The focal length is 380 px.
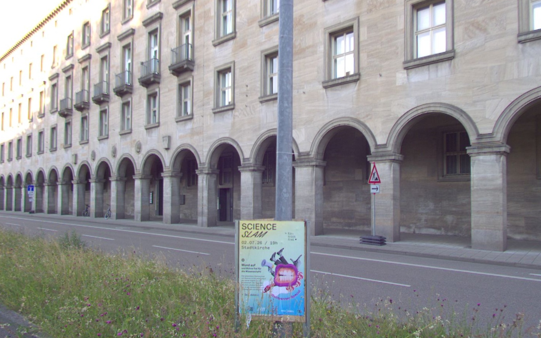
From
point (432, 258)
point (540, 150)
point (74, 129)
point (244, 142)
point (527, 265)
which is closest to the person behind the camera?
point (527, 265)

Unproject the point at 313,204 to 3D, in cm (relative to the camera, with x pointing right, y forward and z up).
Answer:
(190, 1676, -154)

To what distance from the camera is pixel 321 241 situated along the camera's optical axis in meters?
15.0

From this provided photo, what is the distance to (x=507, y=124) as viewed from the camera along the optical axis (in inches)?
480

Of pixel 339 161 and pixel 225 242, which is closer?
pixel 225 242

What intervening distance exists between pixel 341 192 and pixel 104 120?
21.7 meters

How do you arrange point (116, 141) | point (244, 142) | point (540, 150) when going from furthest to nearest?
point (116, 141)
point (244, 142)
point (540, 150)

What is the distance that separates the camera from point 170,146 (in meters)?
24.3

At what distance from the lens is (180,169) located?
24502 millimetres

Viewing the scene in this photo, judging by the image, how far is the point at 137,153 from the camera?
1059 inches

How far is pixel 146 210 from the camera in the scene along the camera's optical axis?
2661cm

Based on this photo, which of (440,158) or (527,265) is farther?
(440,158)

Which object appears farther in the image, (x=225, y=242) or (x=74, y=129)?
(x=74, y=129)

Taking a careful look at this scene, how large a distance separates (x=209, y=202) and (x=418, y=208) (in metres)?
11.2

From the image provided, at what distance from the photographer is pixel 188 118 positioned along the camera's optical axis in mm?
22978

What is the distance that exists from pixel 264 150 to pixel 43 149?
30.9m

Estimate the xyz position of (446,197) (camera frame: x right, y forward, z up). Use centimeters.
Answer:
(761, 1642, -120)

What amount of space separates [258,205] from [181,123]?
788cm

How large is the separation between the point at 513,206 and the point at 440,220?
9.10ft

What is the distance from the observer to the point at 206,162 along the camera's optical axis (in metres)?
21.7

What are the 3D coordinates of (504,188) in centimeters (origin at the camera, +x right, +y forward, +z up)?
(751, 1220, -63)

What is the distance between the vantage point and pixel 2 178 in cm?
4896

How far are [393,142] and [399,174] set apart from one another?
4.26ft
